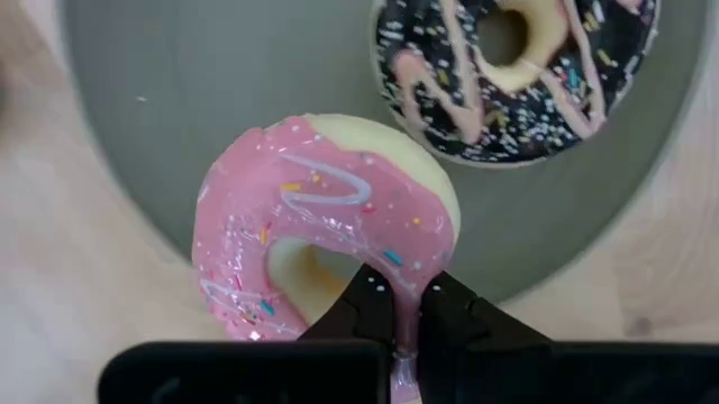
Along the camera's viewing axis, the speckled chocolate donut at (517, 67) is 4.2 inches out.
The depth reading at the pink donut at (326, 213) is 3.5 inches.
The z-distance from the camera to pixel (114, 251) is 6.7 inches.
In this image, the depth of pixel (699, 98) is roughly 5.2 inches.
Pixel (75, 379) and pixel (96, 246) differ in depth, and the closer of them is pixel (96, 246).
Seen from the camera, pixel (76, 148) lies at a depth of 6.0 inches.
